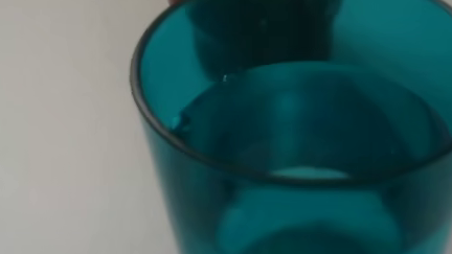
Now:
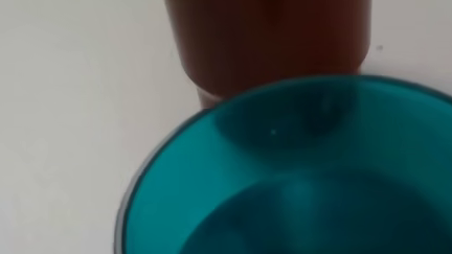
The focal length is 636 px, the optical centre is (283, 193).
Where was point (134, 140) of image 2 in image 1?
[118, 74]
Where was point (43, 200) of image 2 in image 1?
[29, 121]
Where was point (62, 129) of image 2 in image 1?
[48, 60]
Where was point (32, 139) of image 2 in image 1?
[19, 68]
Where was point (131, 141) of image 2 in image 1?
[115, 75]
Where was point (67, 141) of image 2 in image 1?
[53, 72]
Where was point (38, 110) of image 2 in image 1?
[25, 43]
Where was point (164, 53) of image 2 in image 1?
[149, 0]
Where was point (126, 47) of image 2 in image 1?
out of view
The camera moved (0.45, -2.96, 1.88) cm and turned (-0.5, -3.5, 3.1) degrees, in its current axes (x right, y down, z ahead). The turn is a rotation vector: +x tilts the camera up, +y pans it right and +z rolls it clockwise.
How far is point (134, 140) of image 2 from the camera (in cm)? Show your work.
Match in image 1: (118, 74)
Lens distortion: small
Without the rotation = (118, 74) rotated by (0.5, 3.5, -3.1) degrees = (152, 78)
Shift in y = 78 - 140 = -62 px
Pixels from centre = 78 - 193 = -115 px
Depth = (focal length · move down - pixels from centre · move ahead) / shift = (636 · (-2.96) - (-115) · 1.88) / (-62) = (-1882.56 - (-216.2)) / (-62) = -1666.36 / (-62) = 26.9 cm
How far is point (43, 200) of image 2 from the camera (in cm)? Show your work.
Match in image 1: (29, 121)
Lens distortion: small
Without the rotation = (29, 121) rotated by (0.5, 3.5, -3.1) degrees = (69, 130)
Shift in y = 130 - 200 = -70 px
Pixels from centre = 130 - 193 = -63 px
Depth = (focal length · move down - pixels from centre · move ahead) / shift = (636 · (-2.96) - (-63) · 1.88) / (-70) = (-1882.56 - (-118.44)) / (-70) = -1764.12 / (-70) = 25.2 cm
